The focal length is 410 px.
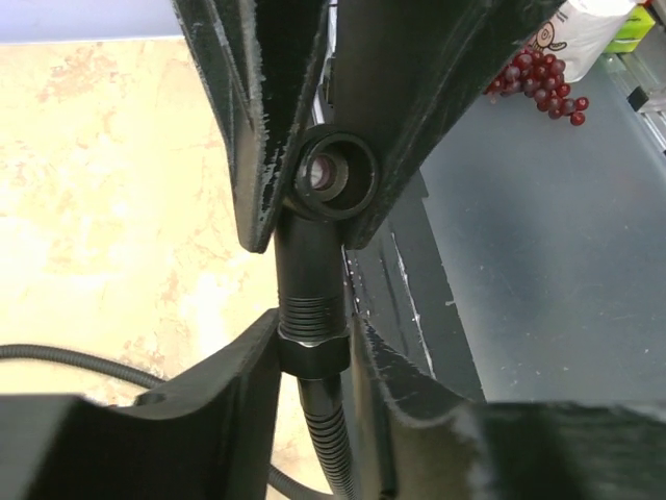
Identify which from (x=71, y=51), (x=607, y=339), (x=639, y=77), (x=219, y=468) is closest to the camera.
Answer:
(x=219, y=468)

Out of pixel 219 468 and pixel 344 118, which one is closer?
pixel 219 468

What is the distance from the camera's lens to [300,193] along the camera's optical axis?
0.100 metres

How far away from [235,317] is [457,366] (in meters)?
0.244

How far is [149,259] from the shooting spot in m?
0.462

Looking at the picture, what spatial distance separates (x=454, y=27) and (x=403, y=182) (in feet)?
0.120

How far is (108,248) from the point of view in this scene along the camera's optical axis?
463 mm

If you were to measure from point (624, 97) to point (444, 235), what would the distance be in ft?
1.435

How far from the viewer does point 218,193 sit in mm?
511

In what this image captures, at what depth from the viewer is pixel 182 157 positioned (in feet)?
1.742

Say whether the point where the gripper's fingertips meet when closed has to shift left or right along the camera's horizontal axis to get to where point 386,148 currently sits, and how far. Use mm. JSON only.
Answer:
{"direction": "right", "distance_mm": 19}

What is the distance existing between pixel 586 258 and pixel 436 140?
50.8 centimetres

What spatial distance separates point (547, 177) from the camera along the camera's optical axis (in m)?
0.563

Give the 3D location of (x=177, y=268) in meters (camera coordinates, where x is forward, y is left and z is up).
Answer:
(0.460, 0.185, -0.017)

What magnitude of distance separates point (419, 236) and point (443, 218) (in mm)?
44

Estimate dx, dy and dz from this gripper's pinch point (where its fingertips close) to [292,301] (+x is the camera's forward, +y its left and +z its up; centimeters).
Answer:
(-3.3, 0.5, 1.1)

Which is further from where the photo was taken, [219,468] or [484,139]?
[484,139]

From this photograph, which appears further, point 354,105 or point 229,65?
point 354,105

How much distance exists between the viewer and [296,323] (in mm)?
117

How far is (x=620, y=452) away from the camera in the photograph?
3.1 cm

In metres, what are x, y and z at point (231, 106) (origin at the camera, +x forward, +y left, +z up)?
(0.103, 0.028, 0.037)

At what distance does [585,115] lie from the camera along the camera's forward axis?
62.8 cm

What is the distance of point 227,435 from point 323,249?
0.055 meters

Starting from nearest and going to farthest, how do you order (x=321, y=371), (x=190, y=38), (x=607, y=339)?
1. (x=190, y=38)
2. (x=321, y=371)
3. (x=607, y=339)

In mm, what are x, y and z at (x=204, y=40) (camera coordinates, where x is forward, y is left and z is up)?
(97, 33, 51)

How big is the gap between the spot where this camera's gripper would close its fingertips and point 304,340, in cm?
3.1

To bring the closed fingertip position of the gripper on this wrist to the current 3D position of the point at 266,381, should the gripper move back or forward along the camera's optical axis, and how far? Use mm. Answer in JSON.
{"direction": "back", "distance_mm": 39}
